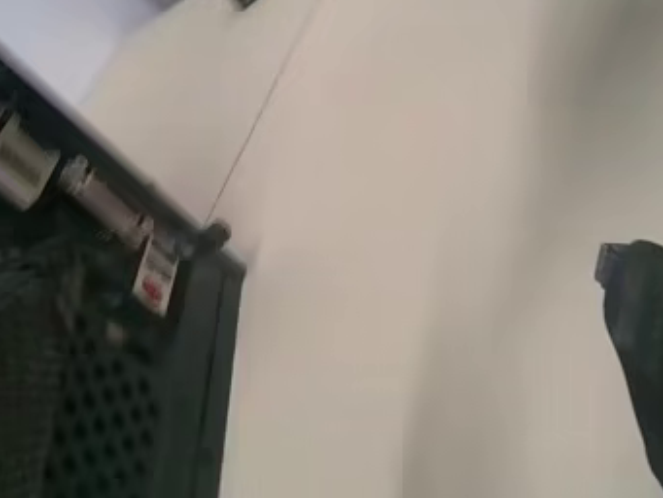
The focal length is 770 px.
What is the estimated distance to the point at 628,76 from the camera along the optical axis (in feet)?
0.745

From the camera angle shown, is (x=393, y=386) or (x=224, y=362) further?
(x=224, y=362)

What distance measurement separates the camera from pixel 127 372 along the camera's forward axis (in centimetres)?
22.6

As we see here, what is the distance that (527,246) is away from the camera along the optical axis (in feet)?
0.692

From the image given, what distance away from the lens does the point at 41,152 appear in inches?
9.38

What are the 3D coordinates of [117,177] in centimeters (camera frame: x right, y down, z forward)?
(-7.6, -2.5, 26.7)

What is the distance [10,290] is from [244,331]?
0.677ft

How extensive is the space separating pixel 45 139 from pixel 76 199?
0.074 feet

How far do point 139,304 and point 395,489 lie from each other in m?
0.104

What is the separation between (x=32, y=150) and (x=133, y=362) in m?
0.074

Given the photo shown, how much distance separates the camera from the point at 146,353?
237mm

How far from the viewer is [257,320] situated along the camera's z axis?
0.924ft

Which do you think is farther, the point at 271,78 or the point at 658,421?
the point at 271,78

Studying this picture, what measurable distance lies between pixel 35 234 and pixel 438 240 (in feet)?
0.396

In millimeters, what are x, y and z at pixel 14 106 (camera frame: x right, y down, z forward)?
(-102, -46, 237)

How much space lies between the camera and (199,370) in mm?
255

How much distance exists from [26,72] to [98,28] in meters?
0.595

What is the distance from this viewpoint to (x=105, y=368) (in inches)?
8.61

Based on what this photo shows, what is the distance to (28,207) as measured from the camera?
0.222 m

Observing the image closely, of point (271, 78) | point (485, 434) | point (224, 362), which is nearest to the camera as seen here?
point (485, 434)

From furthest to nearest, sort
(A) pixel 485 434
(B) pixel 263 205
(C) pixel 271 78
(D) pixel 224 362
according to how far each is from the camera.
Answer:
(C) pixel 271 78
(B) pixel 263 205
(D) pixel 224 362
(A) pixel 485 434

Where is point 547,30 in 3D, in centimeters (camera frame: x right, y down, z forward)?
(7.6, -7.7, 27.1)

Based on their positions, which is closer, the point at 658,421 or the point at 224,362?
the point at 658,421
